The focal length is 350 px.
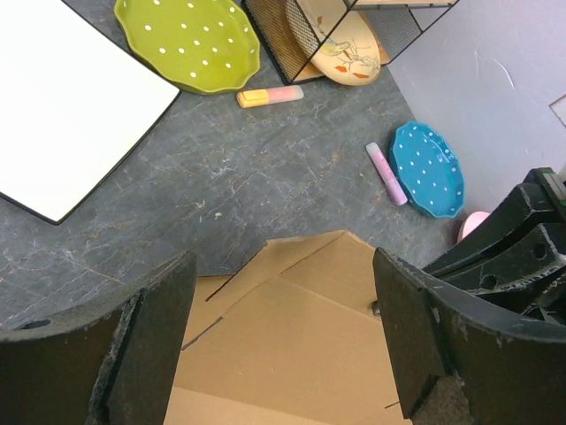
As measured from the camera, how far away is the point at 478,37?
0.609m

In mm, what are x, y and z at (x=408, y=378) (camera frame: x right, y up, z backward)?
(38, -52, -108)

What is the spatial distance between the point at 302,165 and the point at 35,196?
0.328 meters

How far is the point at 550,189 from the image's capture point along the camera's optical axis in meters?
0.176

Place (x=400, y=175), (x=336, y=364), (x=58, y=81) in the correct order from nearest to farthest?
1. (x=336, y=364)
2. (x=58, y=81)
3. (x=400, y=175)

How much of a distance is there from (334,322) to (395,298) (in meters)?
0.141

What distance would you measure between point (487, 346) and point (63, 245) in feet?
1.204

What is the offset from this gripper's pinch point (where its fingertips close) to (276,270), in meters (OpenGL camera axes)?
(-0.005, -0.015, -0.055)

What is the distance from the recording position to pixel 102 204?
359mm

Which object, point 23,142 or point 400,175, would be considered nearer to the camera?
point 23,142

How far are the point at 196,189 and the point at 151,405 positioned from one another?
336 mm

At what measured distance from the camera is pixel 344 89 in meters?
0.624

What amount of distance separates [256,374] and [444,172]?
0.560 m

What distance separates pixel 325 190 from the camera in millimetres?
526

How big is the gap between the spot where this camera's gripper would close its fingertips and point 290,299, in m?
0.089

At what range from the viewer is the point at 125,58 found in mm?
402

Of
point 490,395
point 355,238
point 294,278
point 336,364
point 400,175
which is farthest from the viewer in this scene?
point 400,175

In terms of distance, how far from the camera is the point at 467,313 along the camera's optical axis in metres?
0.080

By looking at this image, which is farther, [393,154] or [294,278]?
[393,154]

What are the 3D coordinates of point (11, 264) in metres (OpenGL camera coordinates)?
(-0.247, -0.045, -0.306)

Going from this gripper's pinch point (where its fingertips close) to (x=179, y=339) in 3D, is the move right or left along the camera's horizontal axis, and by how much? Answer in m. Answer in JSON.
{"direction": "left", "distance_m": 0.038}

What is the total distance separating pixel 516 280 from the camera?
0.174 metres

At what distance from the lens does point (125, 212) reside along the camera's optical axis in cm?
36.9

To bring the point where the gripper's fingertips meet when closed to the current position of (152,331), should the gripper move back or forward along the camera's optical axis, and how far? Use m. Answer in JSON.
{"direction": "back", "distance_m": 0.048}

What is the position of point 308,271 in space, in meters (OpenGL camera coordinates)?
(0.012, -0.035, -0.208)

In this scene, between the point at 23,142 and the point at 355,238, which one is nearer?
the point at 355,238

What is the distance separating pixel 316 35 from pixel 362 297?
431 mm
